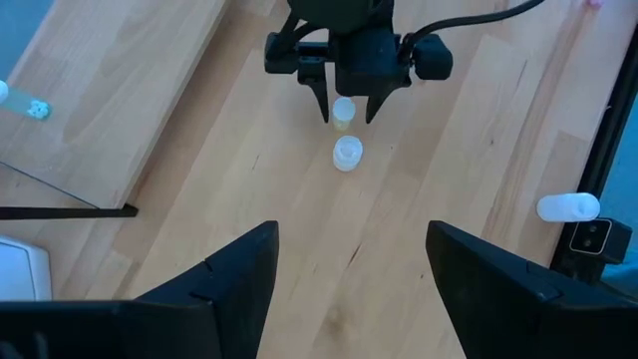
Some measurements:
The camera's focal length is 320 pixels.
Determine whether the small white bottle @ (570, 207) is narrower than 51 mm. Yes or no? yes
the depth at the small white bottle @ (570, 207)? A rough figure will do. about 363 mm
